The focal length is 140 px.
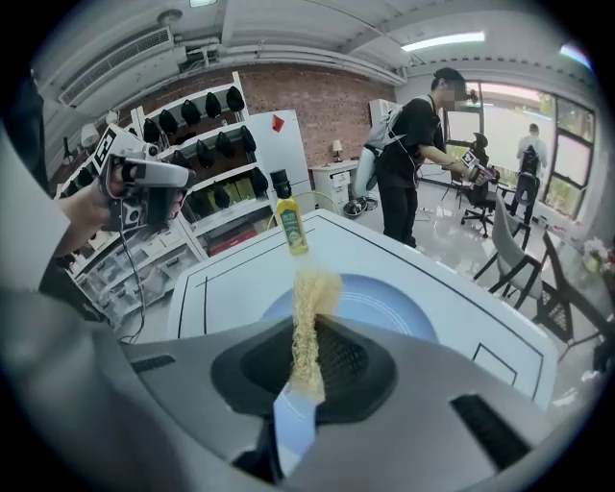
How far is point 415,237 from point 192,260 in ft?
8.83

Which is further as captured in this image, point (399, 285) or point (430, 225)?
point (430, 225)

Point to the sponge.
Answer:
[310,316]

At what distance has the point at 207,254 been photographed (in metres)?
1.59

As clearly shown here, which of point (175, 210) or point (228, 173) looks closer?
point (175, 210)

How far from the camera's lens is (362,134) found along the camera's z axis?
2467 millimetres

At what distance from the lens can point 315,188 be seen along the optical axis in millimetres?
2349

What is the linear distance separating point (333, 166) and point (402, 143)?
57.32 inches

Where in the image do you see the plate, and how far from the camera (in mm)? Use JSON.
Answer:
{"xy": [384, 308], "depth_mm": 202}

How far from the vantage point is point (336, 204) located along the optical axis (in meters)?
2.18

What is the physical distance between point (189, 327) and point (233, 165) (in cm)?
204.1

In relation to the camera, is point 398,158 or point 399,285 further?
point 398,158

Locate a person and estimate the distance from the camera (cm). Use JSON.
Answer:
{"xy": [412, 162], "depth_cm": 74.6}

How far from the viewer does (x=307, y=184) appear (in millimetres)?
1769

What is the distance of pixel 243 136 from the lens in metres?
1.14

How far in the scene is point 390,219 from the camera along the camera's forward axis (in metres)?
1.00

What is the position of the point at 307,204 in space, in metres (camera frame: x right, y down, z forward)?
(0.012, -0.530, 1.901)

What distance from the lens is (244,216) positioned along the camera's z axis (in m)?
2.06

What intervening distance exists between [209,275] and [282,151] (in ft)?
5.09

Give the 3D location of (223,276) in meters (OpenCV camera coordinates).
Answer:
(-0.229, 0.090, 0.366)
